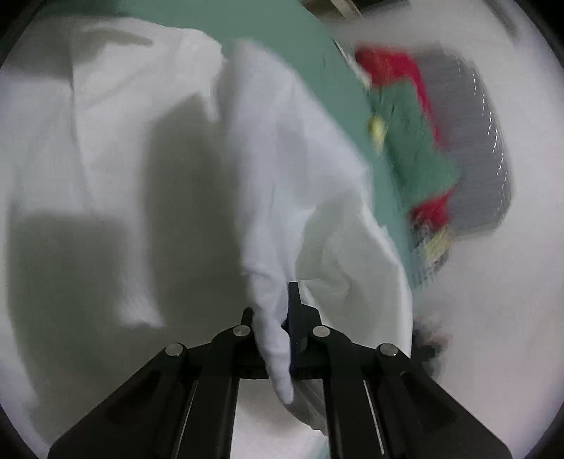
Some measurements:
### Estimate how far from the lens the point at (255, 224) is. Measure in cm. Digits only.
9.6

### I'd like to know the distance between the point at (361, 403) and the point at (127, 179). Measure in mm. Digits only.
118

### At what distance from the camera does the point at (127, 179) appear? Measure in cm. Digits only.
7.7

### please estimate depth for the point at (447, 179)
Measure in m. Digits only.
0.780

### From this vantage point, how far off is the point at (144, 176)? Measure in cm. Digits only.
8.5

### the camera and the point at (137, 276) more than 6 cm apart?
yes

